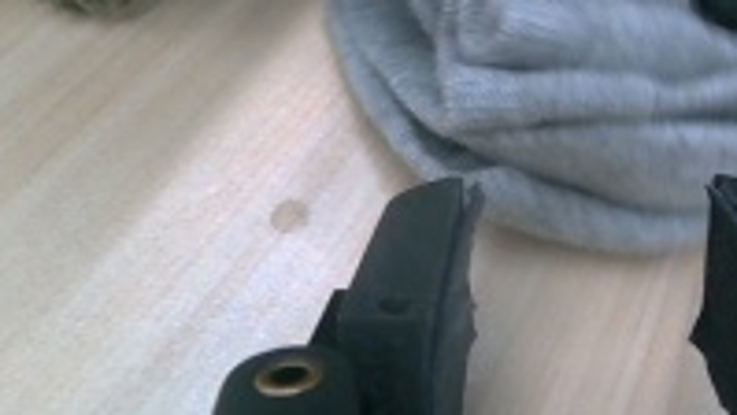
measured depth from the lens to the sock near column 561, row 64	122mm.
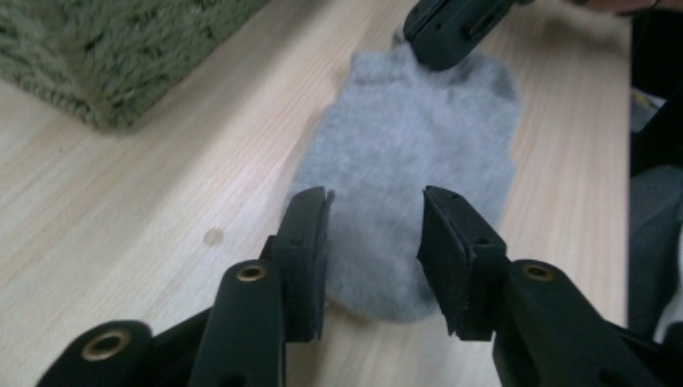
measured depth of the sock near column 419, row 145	138mm.
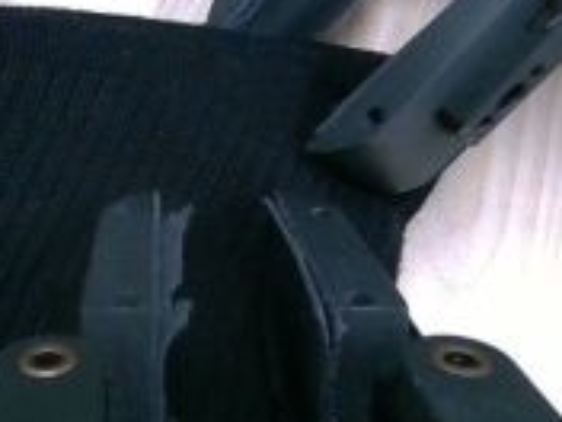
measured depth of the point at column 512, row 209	157mm.
